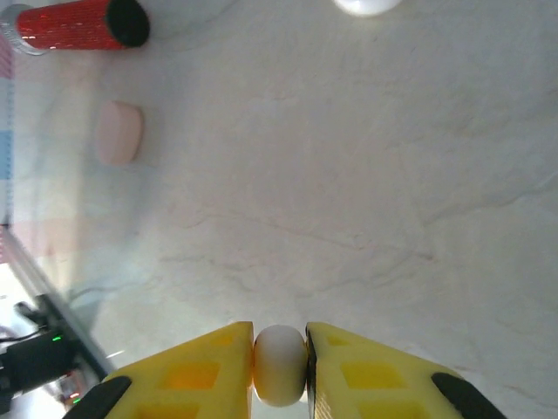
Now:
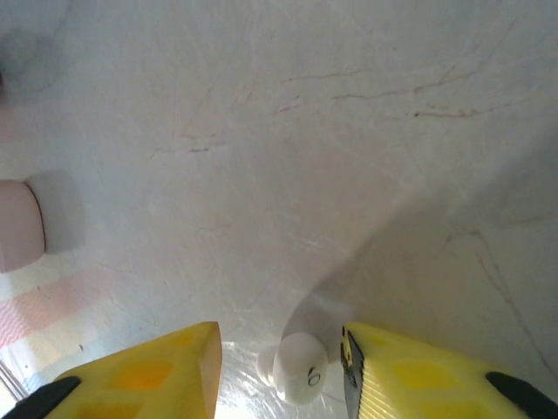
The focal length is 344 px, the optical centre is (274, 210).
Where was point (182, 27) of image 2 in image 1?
[290, 39]
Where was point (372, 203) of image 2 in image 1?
[360, 133]
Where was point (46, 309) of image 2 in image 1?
[110, 208]
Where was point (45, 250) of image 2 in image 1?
[133, 159]
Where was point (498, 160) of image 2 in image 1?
[411, 117]
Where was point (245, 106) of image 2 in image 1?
[312, 82]
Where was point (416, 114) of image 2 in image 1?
[385, 96]
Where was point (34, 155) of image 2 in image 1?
[153, 92]
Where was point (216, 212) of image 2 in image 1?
[280, 135]
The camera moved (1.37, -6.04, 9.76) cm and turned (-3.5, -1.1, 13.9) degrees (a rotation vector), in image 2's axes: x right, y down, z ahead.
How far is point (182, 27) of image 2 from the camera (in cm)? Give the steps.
In image 1: (290, 39)
Lens distortion: small
With the camera's turn undone = (290, 39) rotated by (3.5, 1.1, -13.9) degrees = (252, 13)
Disparity in x = 252 - 182 = 70 px
Pixels from centre = 252 - 274 = -22 px
Depth = (focal length * move right - pixels from centre * move ahead) / disparity = (344 * 1.37 - (-22) * 9.76) / 70 = (471.28 - (-214.72)) / 70 = 686 / 70 = 9.8 cm
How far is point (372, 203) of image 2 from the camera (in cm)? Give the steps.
In image 1: (360, 133)
Lens distortion: small
With the camera's turn undone = (360, 133) rotated by (3.5, 1.1, -13.9) degrees = (344, 91)
Disparity in y = 91 - 203 = -112 px
Pixels from centre = 91 - 210 = -119 px
Depth = (focal length * move down - pixels from centre * move ahead) / disparity = (344 * (-6.04) - (-119) * 9.76) / (-112) = (-2077.76 - (-1161.44)) / (-112) = -916.32 / (-112) = 8.2 cm
